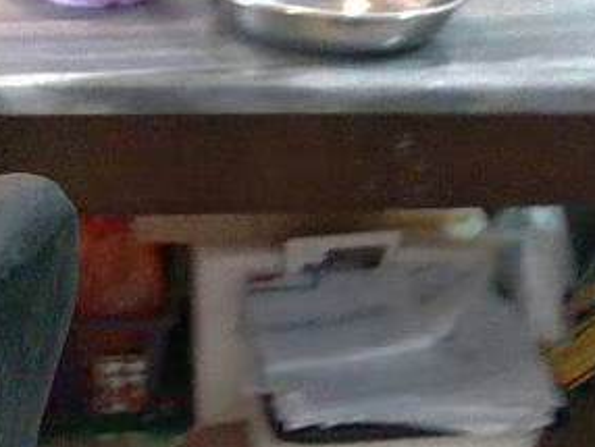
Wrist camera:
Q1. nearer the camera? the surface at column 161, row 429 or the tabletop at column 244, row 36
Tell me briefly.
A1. The tabletop at column 244, row 36, it seems.

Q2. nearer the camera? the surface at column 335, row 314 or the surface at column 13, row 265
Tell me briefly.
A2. The surface at column 13, row 265, it seems.

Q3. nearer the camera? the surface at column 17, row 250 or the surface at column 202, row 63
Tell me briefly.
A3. The surface at column 17, row 250, it seems.

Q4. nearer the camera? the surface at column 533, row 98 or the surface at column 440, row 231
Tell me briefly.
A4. The surface at column 533, row 98, it seems.

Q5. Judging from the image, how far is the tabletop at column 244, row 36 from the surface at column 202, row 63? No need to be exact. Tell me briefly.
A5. 41 mm

